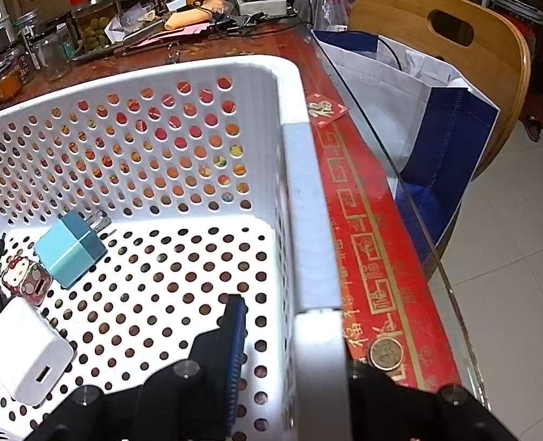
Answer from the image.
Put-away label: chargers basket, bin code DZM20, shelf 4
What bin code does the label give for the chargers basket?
Bin code DZM20
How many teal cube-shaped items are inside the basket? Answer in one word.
One
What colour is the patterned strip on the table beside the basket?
It is red with gold-coloured patterns.
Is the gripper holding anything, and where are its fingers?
Nothing clearly gripped; fingers straddle the basket wall
From this vantage point, how far off is the white charger at (23, 353)? In mm, please. Use a full sentence.
The camera sees the white charger at (23, 353) at a depth of 142 millimetres.
